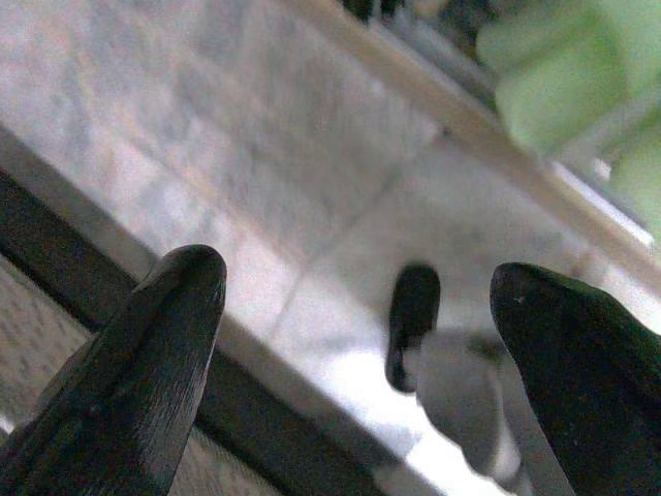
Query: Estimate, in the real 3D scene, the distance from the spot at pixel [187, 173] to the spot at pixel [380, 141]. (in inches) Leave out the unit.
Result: 11.5
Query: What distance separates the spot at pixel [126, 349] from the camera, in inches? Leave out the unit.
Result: 2.4
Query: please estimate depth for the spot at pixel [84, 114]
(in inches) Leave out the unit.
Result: 25.1
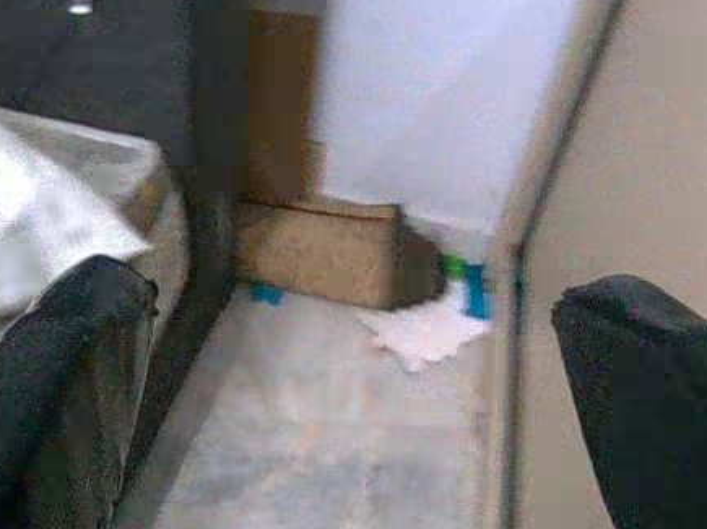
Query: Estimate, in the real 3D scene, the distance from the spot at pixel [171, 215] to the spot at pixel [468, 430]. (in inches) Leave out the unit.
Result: 20.9
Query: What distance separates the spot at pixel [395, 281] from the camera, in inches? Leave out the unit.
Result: 44.6
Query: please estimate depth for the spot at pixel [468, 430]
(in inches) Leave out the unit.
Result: 39.1
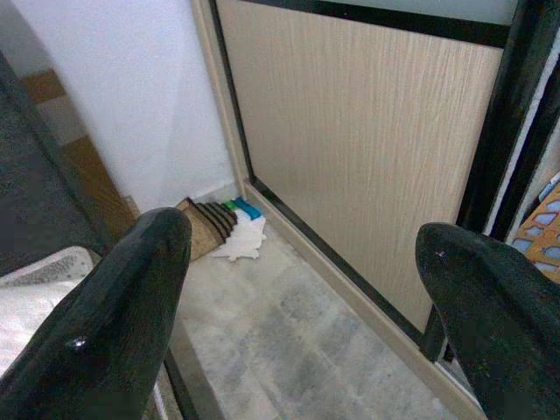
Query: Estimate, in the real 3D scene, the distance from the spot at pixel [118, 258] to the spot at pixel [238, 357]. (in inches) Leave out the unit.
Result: 34.4
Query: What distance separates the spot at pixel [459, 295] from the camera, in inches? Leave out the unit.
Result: 3.1
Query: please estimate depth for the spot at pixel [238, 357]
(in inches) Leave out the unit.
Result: 34.1
